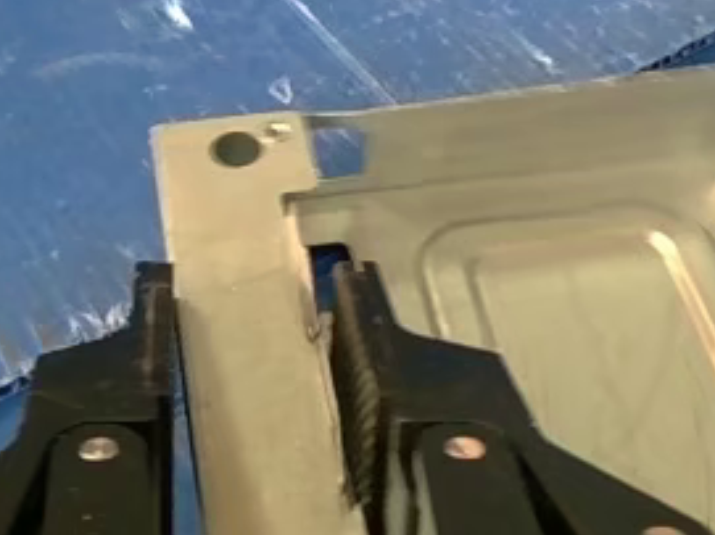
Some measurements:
What depth would a depth sensor at the camera report for the surface at x=473, y=106? Give it in centimetres. Roughly is fine. Return JSON.
=> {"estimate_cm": 20}
Which one is closer to the lens, the surface at x=238, y=220 or the surface at x=573, y=507, in this image? Return JSON.
=> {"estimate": "surface at x=573, y=507"}
Measure how far the bracket at x=600, y=343 and the surface at x=238, y=220 are from each other. Give it in centimetres. Roughly is fine. Return JSON.
=> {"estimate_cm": 7}
Estimate the distance between the camera and the bracket at x=600, y=343. Give it in centimetres. Roughly is fine. Return JSON.
=> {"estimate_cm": 20}
How much distance separates the camera from the surface at x=587, y=212? Give it in centimetres. Roughly is fine. Return JSON.
=> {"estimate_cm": 21}
How far back from the lens is the surface at x=212, y=72? Give it in centimetres. Roughly is fine. Return JSON.
=> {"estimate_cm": 24}
Can you see whether the surface at x=523, y=417 or the surface at x=671, y=365 is farther from the camera? Return JSON.
=> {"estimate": "surface at x=671, y=365"}
